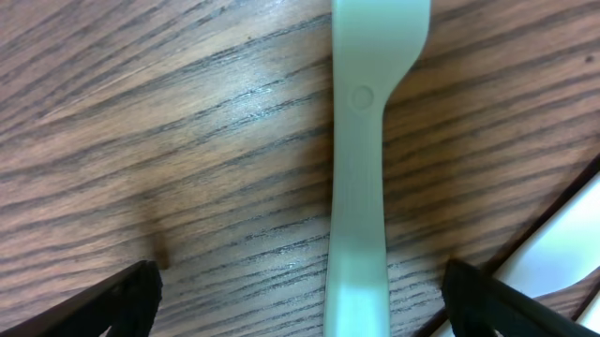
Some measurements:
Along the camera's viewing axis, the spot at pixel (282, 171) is 8.7 centimeters out.
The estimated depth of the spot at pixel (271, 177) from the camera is 8.8 centimeters.
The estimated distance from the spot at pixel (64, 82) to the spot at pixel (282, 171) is 6.4 centimeters.
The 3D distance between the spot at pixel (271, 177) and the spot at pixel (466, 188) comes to 5.5 centimeters.
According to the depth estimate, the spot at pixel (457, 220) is 8.9 centimeters from the camera.
